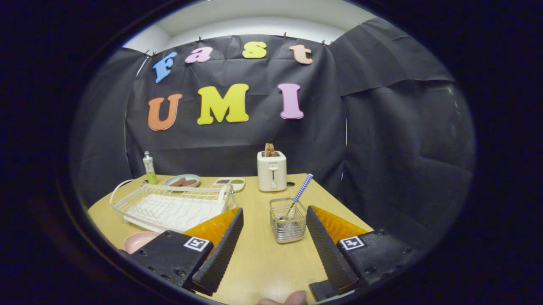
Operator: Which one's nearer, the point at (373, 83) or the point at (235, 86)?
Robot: The point at (373, 83) is closest.
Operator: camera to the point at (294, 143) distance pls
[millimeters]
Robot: Around 910 mm.
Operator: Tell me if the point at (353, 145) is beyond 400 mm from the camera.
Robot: Yes.
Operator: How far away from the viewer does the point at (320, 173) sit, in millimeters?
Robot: Its depth is about 956 mm.
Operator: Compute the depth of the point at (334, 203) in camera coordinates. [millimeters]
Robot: Maybe 421 mm.
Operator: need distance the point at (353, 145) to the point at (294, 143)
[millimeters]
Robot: It comes to 426 mm.
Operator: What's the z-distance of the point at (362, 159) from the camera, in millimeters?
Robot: Estimated at 760 mm.
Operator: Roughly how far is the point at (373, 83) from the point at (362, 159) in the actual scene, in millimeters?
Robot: Just about 576 mm.
